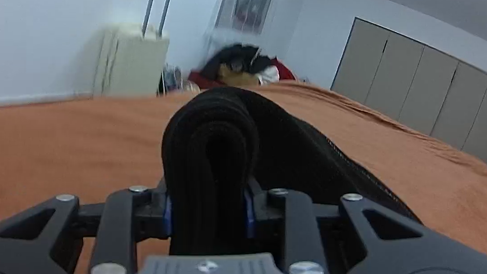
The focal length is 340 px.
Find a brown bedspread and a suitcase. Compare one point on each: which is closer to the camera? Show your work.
Brown bedspread: at (19, 156), depth ≈ 36.7 cm
Suitcase: at (131, 59), depth ≈ 169.6 cm
Compare the depths: 36.7 < 169.6
Answer: brown bedspread
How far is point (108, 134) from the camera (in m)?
0.503
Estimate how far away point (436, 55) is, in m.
2.753
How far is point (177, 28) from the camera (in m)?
2.183
